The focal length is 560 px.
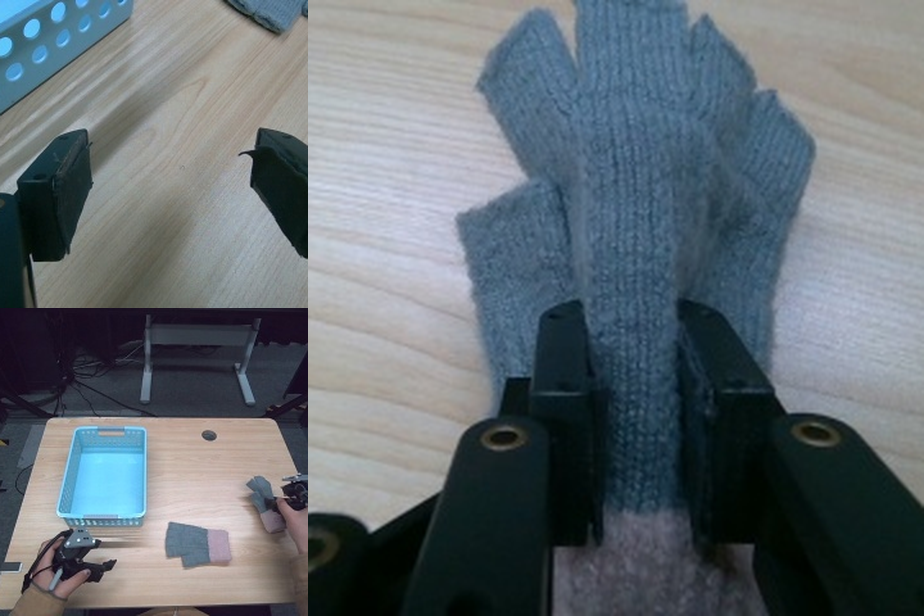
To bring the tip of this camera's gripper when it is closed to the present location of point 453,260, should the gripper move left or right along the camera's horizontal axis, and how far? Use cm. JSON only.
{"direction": "left", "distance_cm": 4.9}

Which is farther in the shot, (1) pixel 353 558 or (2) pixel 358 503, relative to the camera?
(2) pixel 358 503

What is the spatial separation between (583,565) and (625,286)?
0.146 feet

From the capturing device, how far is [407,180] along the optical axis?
0.551 ft

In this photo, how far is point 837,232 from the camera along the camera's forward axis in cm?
16.1

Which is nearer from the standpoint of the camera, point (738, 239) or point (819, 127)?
point (738, 239)

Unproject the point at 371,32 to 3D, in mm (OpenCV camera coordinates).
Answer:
(-86, -96, 189)

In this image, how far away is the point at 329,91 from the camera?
180 millimetres

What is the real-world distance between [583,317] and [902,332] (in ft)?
0.323

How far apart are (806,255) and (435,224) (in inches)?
4.23

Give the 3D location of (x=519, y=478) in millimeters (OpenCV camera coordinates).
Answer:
(-11, 19, 62)

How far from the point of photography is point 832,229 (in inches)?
6.36

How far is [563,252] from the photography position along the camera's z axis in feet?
0.408

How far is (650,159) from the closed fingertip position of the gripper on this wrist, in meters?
0.036

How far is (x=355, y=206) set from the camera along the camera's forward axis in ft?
0.542

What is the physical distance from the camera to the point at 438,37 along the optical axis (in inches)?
7.39

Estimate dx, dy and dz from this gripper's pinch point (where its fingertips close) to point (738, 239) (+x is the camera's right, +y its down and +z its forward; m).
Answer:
(0.026, -0.022, 0.017)

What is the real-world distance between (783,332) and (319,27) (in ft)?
0.614

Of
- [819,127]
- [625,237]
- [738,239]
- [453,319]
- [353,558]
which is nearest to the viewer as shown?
[353,558]

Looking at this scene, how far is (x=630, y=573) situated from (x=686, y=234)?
57 millimetres

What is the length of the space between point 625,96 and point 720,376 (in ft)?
0.186

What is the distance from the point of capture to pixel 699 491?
0.080 m

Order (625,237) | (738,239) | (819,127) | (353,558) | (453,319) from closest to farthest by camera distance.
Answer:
1. (353,558)
2. (625,237)
3. (738,239)
4. (453,319)
5. (819,127)

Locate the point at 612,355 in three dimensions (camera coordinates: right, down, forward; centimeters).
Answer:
(-0.1, 0.8, 9.1)

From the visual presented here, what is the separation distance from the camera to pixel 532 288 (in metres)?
0.130

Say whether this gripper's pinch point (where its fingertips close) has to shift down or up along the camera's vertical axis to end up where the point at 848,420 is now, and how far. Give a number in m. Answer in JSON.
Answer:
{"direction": "down", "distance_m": 0.022}

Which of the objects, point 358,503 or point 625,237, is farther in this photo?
point 358,503
